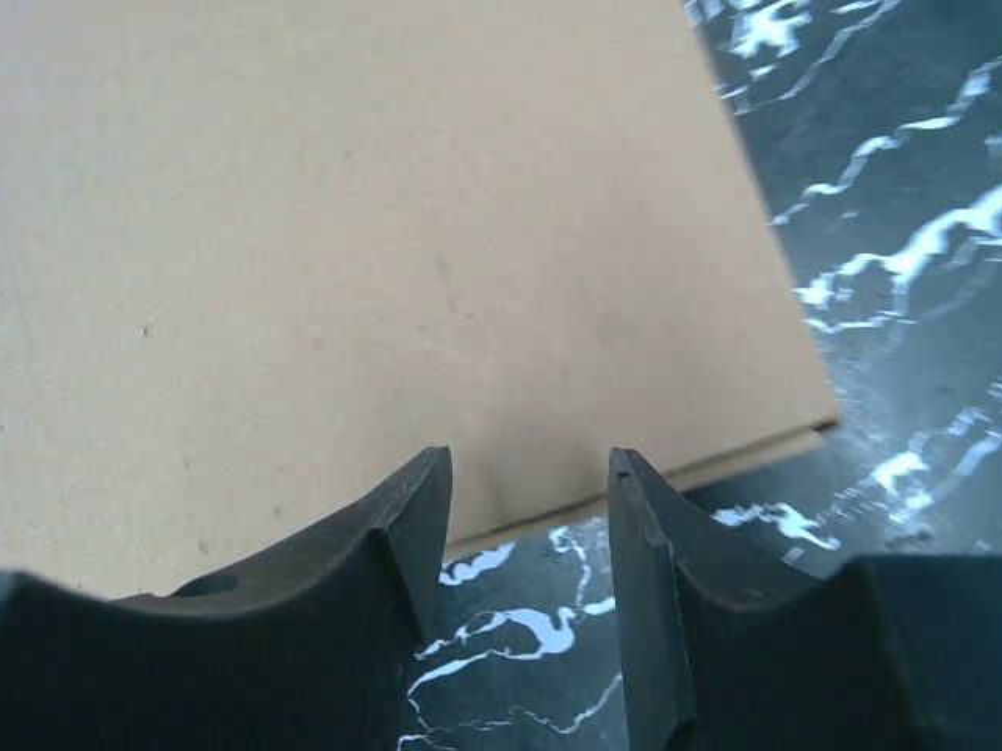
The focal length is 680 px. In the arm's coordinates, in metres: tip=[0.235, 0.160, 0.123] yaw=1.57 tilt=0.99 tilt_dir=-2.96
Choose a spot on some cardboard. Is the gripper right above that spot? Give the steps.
Cardboard: at (317, 235)
Spot straight below the gripper: (564, 458)
Gap right in the picture: about -0.069 m
Gap up in the picture: about 0.065 m
Picture right, in the arm's axes = (cos(yaw), sin(yaw)) = (cos(1.57), sin(1.57)) = (0.001, 1.000)
Picture up, in the arm's axes = (-sin(yaw), cos(yaw)) = (-1.000, 0.001)
Move = gap right * picture right + gap up * picture up = -0.069 * (0.001, 1.000) + 0.065 * (-1.000, 0.001) = (-0.065, -0.069) m
Goal = tip + move = (0.235, 0.160) + (-0.065, -0.069) = (0.170, 0.091) m
Distance to move = sqrt((-0.065)^2 + (-0.069)^2) = 0.095 m
Lined up (within 0.02 m)? 0.095 >= 0.02, so no
